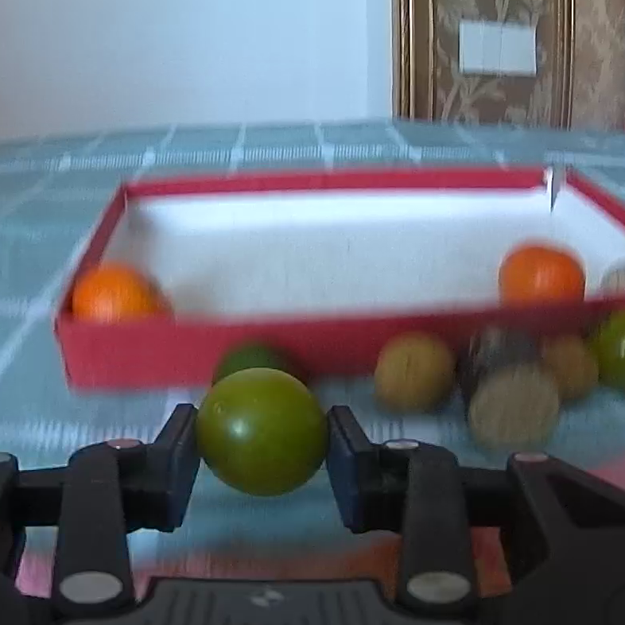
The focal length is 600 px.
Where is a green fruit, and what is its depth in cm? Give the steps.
Position in the image: (262, 425)
Edges: (261, 368), (261, 495)
Size in pixels = 495 - 368 = 127 px
Actual size ≈ 3.0 cm
Depth = focal length × actual size / size in pixels = 600 × 3.0 / 127 = 14.2 cm
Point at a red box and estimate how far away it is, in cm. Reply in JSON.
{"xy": [345, 209], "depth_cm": 39.0}
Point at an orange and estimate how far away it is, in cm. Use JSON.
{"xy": [535, 270], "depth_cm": 25.7}
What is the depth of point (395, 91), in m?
0.915
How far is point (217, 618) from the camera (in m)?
0.056
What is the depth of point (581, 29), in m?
1.023
